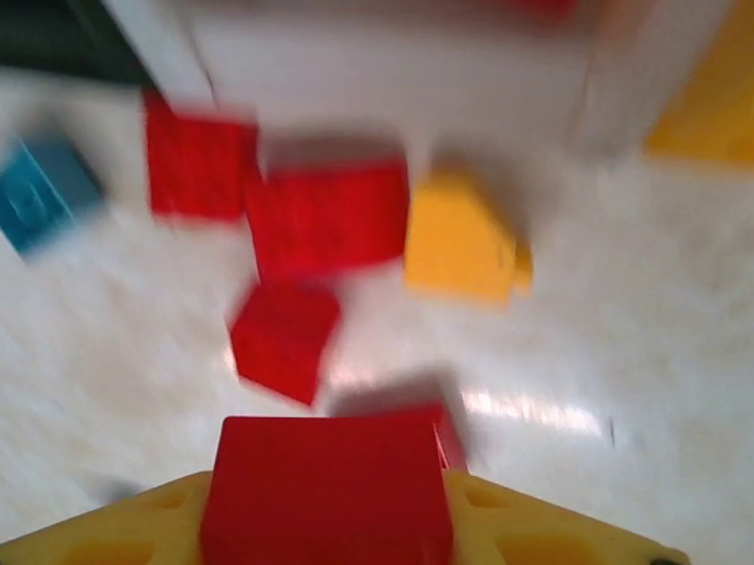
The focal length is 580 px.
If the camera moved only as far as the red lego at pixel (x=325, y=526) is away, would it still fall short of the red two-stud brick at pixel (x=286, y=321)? yes
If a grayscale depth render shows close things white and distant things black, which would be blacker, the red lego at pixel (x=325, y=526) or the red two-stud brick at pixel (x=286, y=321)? the red two-stud brick
